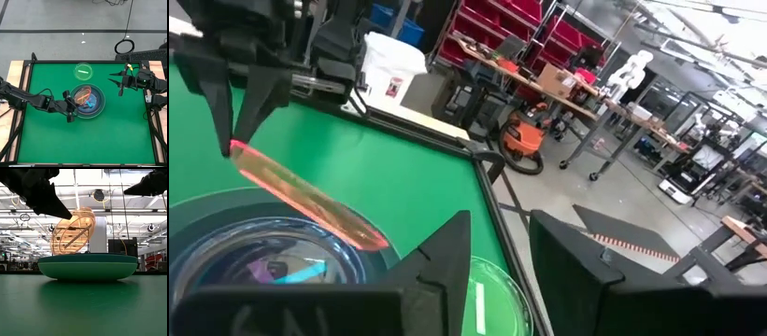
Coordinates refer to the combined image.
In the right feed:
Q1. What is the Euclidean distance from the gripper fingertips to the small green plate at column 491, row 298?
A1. 0.375 m.

